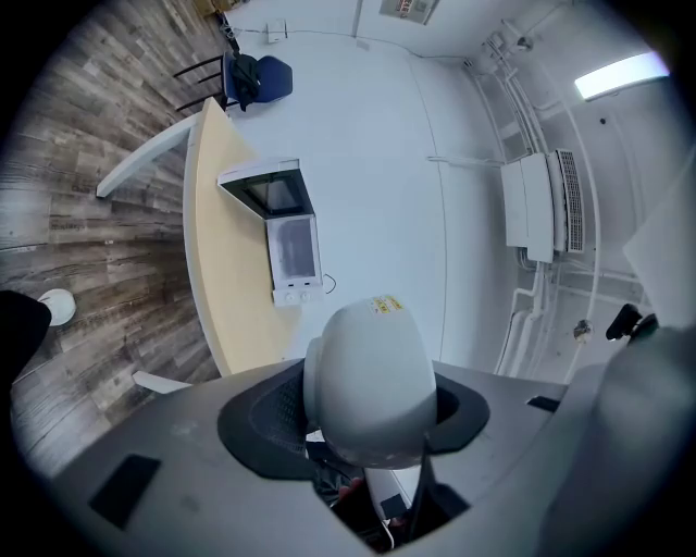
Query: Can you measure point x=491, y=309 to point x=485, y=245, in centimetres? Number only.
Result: 78.9
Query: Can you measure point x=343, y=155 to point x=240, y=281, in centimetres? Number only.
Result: 122.5
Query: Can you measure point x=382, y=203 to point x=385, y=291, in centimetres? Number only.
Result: 72.4
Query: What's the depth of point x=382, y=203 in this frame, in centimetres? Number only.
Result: 125.0
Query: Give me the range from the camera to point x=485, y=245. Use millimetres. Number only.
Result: 1455
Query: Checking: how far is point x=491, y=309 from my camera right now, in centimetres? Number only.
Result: 161.0
